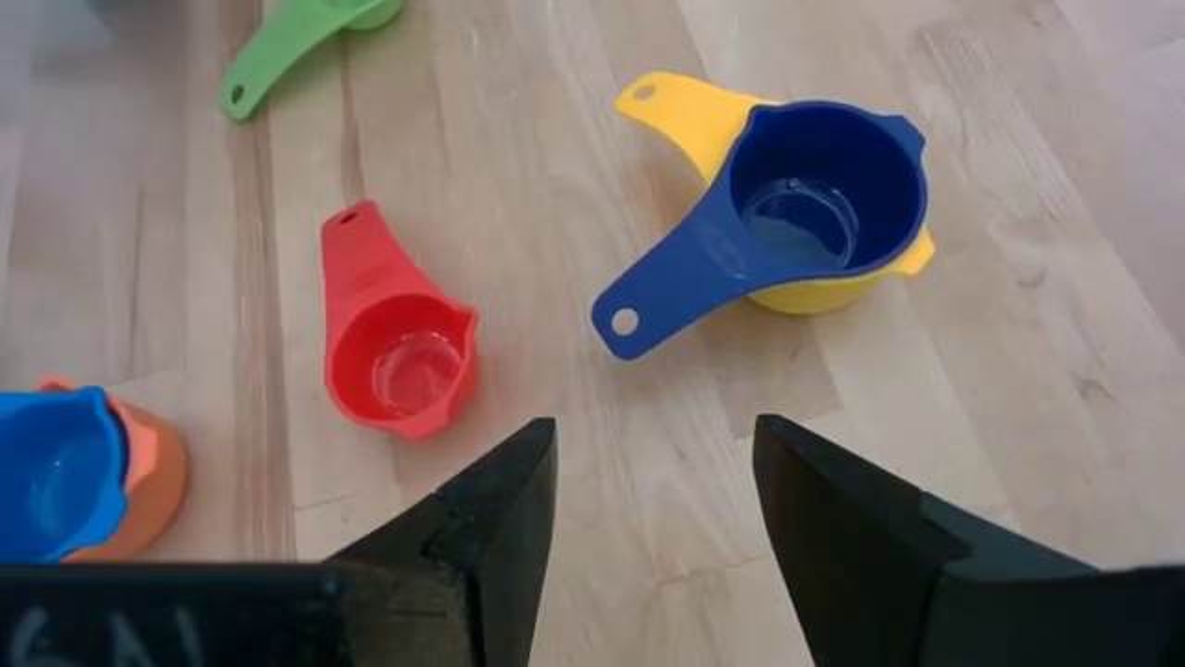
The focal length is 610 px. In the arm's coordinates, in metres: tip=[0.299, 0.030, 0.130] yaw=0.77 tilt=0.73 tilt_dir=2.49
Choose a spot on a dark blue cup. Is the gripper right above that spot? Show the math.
Dark blue cup: at (797, 204)
Going straight down, the gripper lands at: (667, 510)
Error right in the picture ≈ 0.061 m
Error up in the picture ≈ 0.126 m
Picture right, in the arm's axes = (cos(yaw), sin(yaw)) = (cos(0.77), sin(0.77)) = (0.718, 0.696)
Picture up, in the arm's axes = (-sin(yaw), cos(yaw)) = (-0.696, 0.718)
Move = error right × picture right + error up × picture up = 0.061 × (0.718, 0.696) + 0.126 × (-0.696, 0.718) = (-0.044, 0.133) m
Target = tip + move = (0.299, 0.030) + (-0.044, 0.133) = (0.255, 0.163) m
Distance to move = √((-0.044)² + 0.133²) = 0.140 m
Lined up (within 0.02 m)? 0.140 ≥ 0.02, so no
